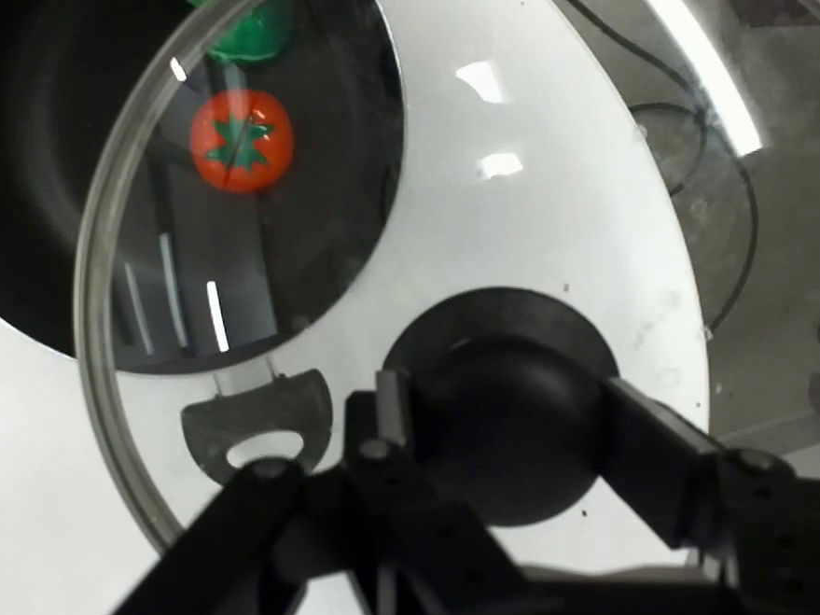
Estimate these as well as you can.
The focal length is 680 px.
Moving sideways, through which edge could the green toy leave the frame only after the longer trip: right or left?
Right.
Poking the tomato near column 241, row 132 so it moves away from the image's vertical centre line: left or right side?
Right.
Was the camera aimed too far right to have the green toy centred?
Yes.
